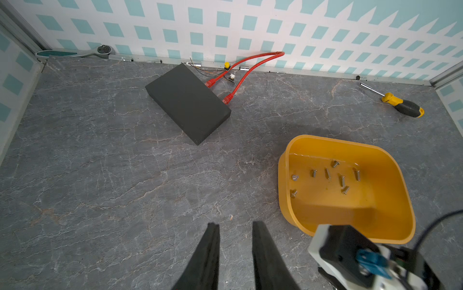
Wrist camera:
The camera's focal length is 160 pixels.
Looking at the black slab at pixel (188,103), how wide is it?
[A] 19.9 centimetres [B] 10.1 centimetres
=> B
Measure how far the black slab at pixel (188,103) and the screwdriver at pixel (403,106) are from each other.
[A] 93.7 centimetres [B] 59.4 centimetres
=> B
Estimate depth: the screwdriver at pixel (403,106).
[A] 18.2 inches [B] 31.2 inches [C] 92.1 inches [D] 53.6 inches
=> A
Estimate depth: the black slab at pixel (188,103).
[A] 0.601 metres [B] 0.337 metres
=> B
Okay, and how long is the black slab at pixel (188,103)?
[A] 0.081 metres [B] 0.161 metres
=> B
